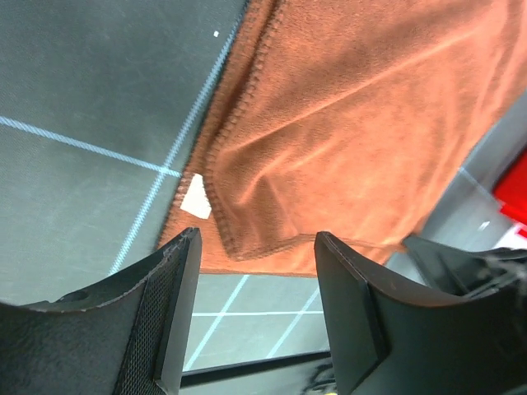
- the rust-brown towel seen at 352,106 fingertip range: 120 mm.
